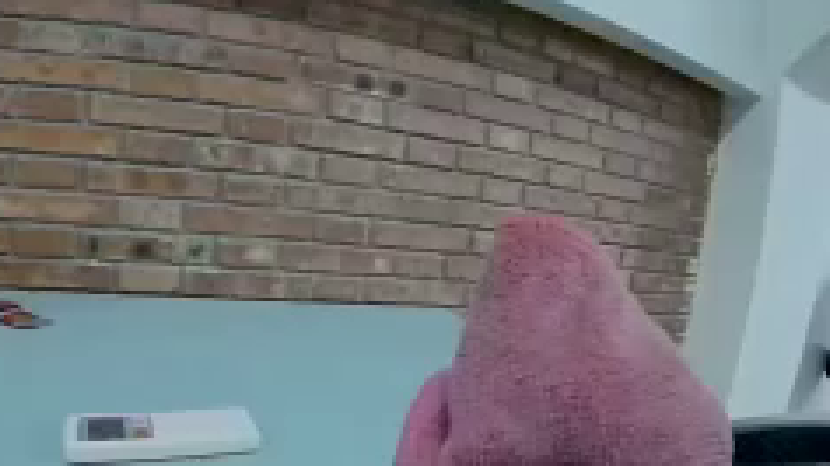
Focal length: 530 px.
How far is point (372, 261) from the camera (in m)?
1.033
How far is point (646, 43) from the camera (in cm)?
105.2
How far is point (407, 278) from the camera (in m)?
1.067
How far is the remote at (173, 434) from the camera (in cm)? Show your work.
True size ≈ 15.4 cm
Edge pixels: (64, 440), (256, 431)
Size in the image = √((256 − 64)² + (440 − 431)²) = 192 px
Depth = focal length × true size ÷ size in the image = 530 × 15.4 ÷ 192 = 42.5 cm
